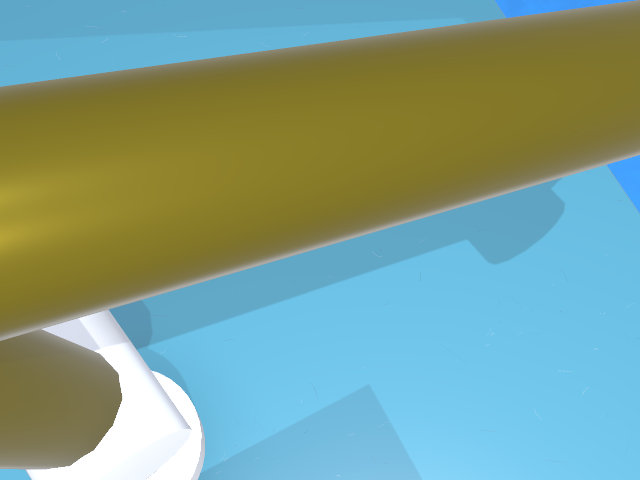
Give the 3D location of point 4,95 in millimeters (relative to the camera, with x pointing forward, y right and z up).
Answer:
(141, -58, 27)

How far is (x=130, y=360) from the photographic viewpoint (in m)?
0.320

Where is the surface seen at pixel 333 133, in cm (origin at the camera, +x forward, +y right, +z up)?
(16.2, 0.3, 2.3)

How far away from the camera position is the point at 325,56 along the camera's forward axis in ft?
0.565

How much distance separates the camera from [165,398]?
32.3cm

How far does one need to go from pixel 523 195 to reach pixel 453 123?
36.1 cm

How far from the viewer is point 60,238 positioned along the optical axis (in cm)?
13.5

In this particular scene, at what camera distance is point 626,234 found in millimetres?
516

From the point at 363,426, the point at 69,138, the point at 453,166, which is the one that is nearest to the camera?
the point at 69,138

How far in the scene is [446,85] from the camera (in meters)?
0.179

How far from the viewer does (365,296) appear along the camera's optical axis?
488mm

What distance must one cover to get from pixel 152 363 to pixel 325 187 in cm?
32.8

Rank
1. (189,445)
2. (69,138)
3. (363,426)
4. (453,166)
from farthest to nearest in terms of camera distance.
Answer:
(363,426) > (189,445) > (453,166) > (69,138)

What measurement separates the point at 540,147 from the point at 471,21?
1.348ft

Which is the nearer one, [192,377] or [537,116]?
[537,116]

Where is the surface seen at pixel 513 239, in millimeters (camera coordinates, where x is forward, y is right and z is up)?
(510, 129, 0)

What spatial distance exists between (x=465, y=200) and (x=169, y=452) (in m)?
0.198

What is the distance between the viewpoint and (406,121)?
0.172 meters

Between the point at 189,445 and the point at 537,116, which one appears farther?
the point at 189,445

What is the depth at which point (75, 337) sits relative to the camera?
0.311 metres

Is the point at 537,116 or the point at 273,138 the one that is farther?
the point at 537,116

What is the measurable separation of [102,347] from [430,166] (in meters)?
0.188
